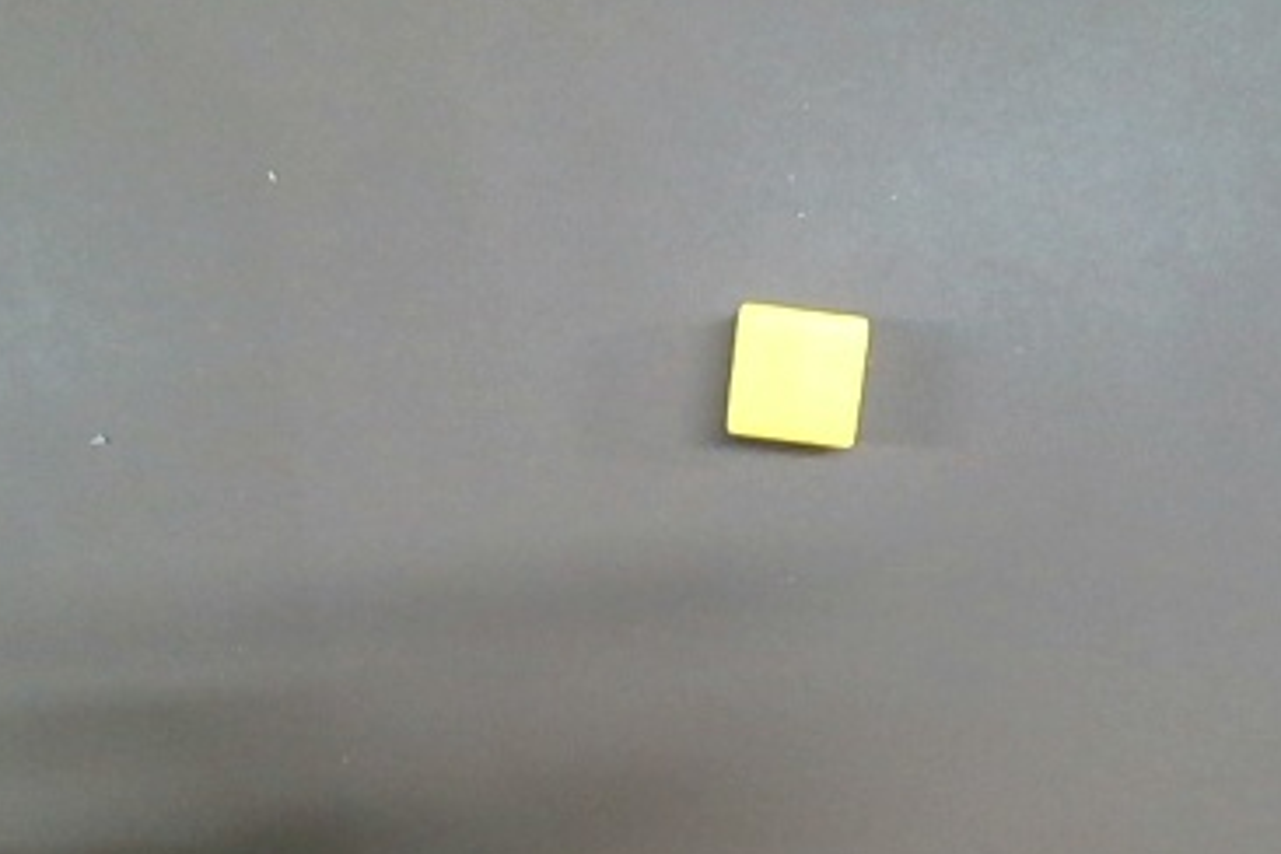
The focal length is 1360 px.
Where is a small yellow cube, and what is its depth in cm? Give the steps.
Location: (796, 369)
Edge pixels: (788, 443), (805, 314)
Apparent span = sqrt((805 - 788)^2 + (443 - 314)^2) = 130 px
Actual span ≈ 5.0 cm
Distance = focal length * actual span / apparent span = 1360 * 5.0 / 130 = 52.3 cm
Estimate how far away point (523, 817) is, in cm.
61.1
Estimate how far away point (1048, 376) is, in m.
0.568
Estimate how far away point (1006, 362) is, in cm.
56.7
